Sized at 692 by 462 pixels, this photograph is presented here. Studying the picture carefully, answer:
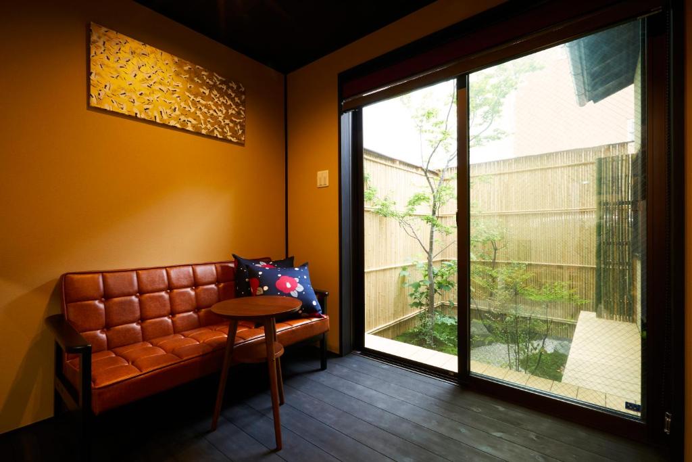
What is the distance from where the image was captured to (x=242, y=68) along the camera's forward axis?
275 cm

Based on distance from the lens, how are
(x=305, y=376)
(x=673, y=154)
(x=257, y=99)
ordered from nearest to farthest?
1. (x=673, y=154)
2. (x=305, y=376)
3. (x=257, y=99)

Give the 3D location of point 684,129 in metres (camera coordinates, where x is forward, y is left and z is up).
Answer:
(1.44, -1.50, 0.45)

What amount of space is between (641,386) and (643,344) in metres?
0.21

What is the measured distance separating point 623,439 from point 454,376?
2.92 feet

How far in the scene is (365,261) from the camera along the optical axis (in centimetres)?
283

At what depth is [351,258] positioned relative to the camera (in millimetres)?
2758

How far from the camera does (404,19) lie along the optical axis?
2.31m

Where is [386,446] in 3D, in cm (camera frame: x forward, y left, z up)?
(156, -20, -103)

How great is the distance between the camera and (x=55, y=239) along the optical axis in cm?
182

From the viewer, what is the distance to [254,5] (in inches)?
86.3

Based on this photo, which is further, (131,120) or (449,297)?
(449,297)

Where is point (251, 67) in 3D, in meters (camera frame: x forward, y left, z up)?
(2.82, 0.83, 1.42)

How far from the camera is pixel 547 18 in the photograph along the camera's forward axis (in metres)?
1.72

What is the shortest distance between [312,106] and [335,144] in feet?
1.57

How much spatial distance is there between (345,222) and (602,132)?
68.6 inches

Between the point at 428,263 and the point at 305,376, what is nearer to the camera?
the point at 305,376

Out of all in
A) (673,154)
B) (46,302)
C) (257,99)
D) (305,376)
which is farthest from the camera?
(257,99)

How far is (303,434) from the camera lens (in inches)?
64.9

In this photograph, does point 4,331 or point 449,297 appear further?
point 449,297

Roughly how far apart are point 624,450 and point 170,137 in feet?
10.3

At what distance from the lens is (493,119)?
2.06 m

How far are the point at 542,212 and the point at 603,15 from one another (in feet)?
3.27
